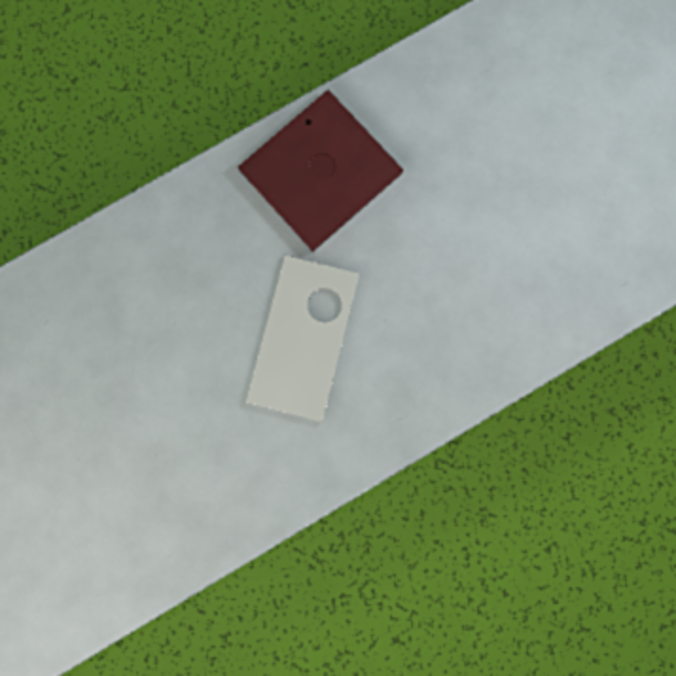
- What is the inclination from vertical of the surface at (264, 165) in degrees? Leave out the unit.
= 90
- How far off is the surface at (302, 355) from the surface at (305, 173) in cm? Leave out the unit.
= 26.4
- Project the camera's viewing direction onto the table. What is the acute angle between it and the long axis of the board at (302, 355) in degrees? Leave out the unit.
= 14
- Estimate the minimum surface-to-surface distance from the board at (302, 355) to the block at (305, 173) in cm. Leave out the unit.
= 1.5
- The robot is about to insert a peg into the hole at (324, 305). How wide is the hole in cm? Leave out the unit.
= 5.0
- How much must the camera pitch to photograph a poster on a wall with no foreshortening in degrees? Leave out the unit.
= 86
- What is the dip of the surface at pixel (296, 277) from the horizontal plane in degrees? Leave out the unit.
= 0
